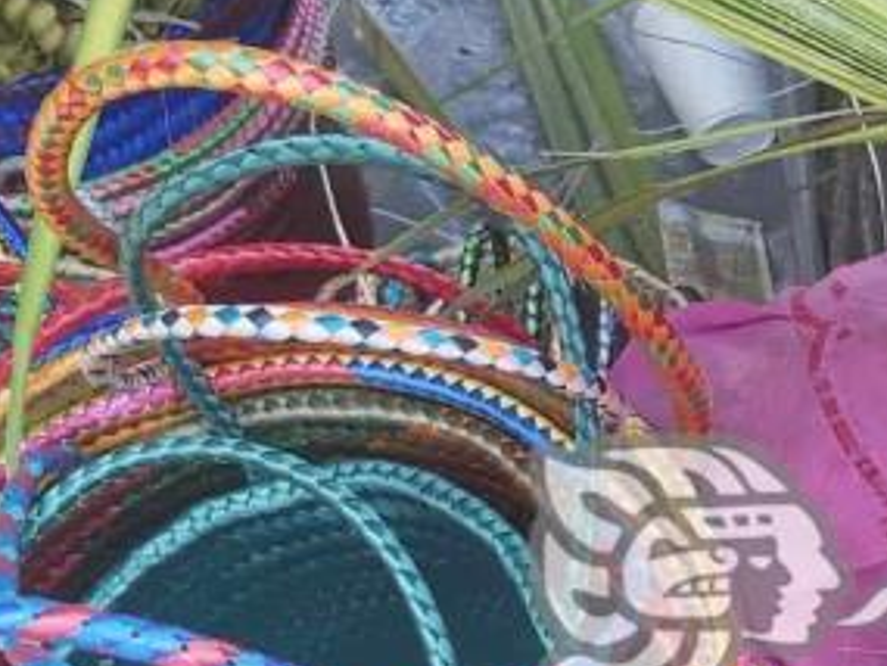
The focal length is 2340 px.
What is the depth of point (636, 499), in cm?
78.8
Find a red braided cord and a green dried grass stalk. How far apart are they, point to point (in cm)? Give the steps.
Red braided cord: pixel (365, 119), depth ≈ 67.4 cm
Green dried grass stalk: pixel (104, 29), depth ≈ 63.7 cm
Gap in the image plane ≈ 6.8 cm
Depth gap = 67.4 - 63.7 = 3.7 cm
Distance = √(gap in the image plane² + depth gap²) = √(6.8² + 3.7²) = 7.7 cm
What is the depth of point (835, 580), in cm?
85.7
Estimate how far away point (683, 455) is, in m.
0.800
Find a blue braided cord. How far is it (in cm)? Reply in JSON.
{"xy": [110, 645], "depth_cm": 62.5}
